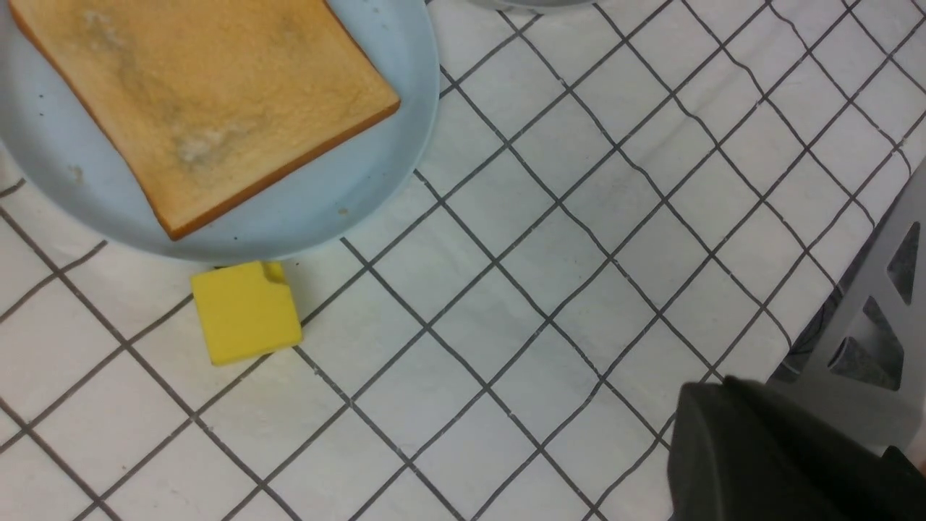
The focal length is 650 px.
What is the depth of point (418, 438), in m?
0.298
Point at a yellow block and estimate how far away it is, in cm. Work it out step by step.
Pixel: (242, 295)
Endpoints: (234, 266), (259, 355)
Span in the image = √((259 − 234)² + (355 − 266)²) = 92 px
Physical span ≈ 3.6 cm
Depth = focal length × physical span ÷ span in the image = 650 × 3.6 ÷ 92 = 25.4 cm
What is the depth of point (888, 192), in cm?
40.2
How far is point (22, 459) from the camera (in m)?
0.255
